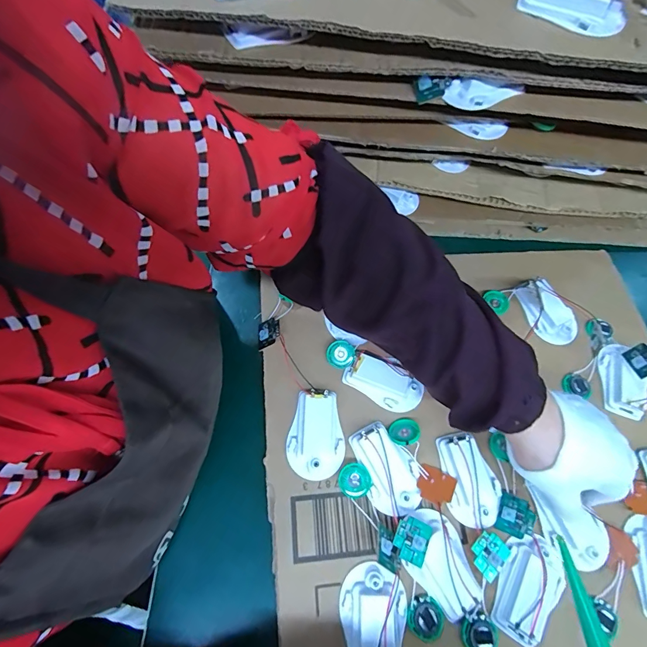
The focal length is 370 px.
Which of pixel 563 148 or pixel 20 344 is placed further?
pixel 563 148

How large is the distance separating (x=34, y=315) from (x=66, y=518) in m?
0.104

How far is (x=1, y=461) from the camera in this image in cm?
16.7

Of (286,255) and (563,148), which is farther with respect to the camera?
(563,148)

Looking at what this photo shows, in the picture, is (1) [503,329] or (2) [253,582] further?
(2) [253,582]

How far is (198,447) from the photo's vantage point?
258mm

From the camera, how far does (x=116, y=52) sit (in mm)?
172

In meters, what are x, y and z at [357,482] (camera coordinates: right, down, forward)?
(0.031, 0.143, 0.335)

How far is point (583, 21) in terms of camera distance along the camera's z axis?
0.909 ft

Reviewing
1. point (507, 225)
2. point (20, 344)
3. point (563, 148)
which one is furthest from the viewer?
point (507, 225)

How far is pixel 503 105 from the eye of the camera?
323 millimetres

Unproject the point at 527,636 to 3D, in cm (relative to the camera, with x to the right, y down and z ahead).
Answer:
(15.7, 24.0, 28.6)

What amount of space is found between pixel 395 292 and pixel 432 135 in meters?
0.209

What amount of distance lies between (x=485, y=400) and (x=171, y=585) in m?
0.287

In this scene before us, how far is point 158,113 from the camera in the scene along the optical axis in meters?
0.183

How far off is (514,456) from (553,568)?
0.110m

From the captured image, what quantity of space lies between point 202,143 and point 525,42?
9.59 inches

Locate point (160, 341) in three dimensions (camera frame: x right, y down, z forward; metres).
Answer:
(-0.103, 0.011, 0.235)

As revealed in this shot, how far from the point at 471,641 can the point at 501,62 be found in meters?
0.449

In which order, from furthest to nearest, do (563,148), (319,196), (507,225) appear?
1. (507,225)
2. (563,148)
3. (319,196)

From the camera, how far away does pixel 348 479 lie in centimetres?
33.5

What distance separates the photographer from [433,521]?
323 millimetres

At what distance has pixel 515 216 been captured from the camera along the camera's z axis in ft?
1.484
